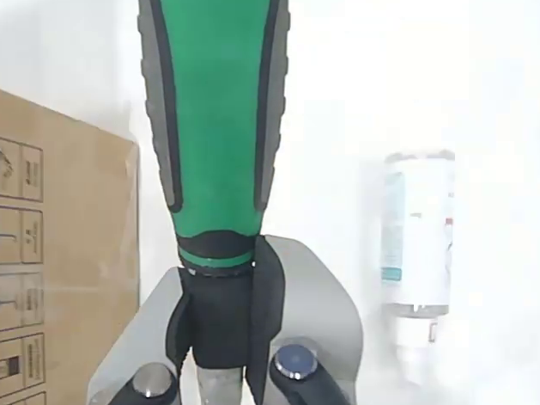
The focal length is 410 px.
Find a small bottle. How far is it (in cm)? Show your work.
Location: (418, 189)
Edge pixels: (381, 264), (451, 268)
Span in pixels = √((451 - 381)² + (268 - 264)²) = 70 px
Real span ≈ 3.8 cm
Depth = focal length × real span / span in pixels = 410 × 3.8 / 70 = 22.3 cm
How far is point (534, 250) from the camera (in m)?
0.240
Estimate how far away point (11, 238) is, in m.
0.233
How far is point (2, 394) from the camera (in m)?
0.235
